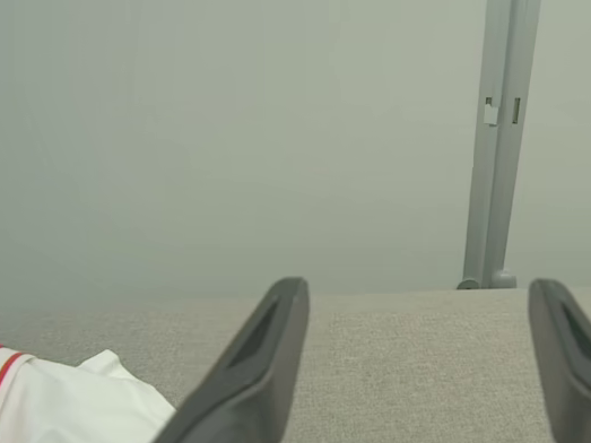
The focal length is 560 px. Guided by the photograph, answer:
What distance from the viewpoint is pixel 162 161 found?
2.512 ft

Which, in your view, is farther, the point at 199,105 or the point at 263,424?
the point at 199,105

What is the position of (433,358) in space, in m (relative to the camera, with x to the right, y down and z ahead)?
(0.097, 0.097, 0.375)

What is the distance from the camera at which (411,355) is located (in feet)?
1.256

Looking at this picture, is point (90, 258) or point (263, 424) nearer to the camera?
point (263, 424)

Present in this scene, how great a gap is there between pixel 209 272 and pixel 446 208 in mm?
350

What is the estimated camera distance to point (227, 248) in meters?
0.800

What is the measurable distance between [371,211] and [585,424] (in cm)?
70.9

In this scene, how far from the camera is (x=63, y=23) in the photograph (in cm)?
71.7

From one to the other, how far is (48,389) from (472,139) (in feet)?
1.943

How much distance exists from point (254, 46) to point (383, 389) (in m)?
0.499

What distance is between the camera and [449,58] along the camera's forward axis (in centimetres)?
70.4

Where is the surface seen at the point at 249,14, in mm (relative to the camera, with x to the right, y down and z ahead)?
(-52, -248, 702)

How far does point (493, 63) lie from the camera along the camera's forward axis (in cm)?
70.9

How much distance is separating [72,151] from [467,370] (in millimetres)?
597

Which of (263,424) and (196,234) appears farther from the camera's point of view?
(196,234)

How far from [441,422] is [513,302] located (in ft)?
0.666

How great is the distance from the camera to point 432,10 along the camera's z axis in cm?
68.8

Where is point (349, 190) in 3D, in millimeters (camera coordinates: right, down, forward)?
(76, -43, 767)

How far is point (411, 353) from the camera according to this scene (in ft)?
1.266

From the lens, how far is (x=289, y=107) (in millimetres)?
734
